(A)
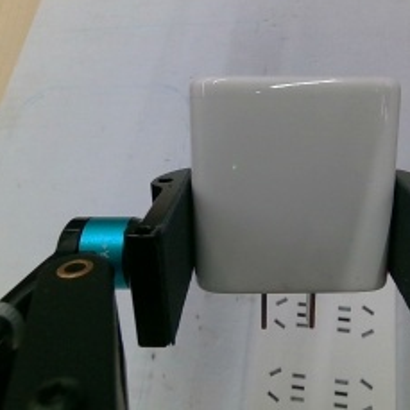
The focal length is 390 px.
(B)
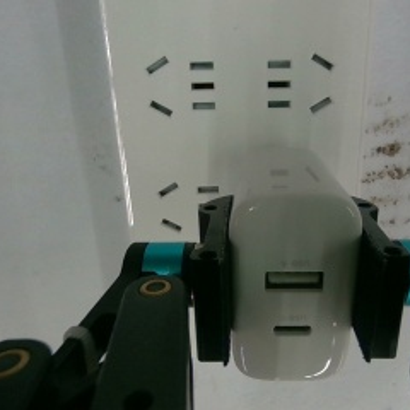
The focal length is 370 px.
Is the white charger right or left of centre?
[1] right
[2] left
1

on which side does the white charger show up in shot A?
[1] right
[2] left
1

